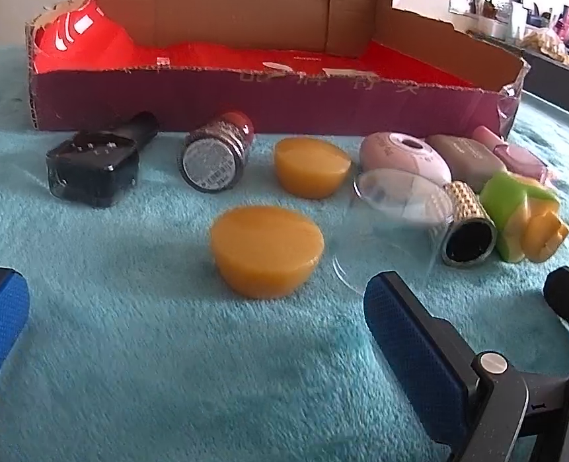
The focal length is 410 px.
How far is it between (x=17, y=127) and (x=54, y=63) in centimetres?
5.3

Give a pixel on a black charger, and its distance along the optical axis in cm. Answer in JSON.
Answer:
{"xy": [95, 169], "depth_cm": 14.7}

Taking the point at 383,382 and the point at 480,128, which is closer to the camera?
the point at 383,382

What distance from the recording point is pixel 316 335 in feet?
0.40

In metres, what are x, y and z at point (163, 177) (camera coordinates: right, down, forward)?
(-0.056, -0.025, 0.183)

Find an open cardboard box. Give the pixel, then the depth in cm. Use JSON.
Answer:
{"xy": [264, 105], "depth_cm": 22.6}

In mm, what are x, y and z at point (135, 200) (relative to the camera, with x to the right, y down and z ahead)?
(-62, -12, 163)

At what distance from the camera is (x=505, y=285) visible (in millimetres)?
153

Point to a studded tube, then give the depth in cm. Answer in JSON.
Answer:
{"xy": [469, 232], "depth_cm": 15.5}

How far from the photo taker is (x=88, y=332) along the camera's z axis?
0.341 feet

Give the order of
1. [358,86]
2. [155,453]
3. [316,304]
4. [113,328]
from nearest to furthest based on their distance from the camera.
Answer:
1. [155,453]
2. [113,328]
3. [316,304]
4. [358,86]

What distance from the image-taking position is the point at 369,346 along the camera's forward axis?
120 millimetres

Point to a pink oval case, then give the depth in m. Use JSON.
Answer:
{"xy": [403, 158], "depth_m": 0.189}

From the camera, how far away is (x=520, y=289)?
5.98 inches

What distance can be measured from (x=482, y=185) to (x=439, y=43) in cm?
22.0

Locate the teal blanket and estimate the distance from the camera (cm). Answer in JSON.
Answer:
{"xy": [131, 396], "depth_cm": 9.1}

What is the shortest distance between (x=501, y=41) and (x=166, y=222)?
1.50 metres

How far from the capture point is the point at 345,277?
146 millimetres

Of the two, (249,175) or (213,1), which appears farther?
(213,1)

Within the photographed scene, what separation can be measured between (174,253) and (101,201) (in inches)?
1.65

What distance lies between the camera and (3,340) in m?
0.08

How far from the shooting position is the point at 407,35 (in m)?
0.41

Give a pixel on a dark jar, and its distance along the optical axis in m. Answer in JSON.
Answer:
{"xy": [217, 158], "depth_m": 0.175}
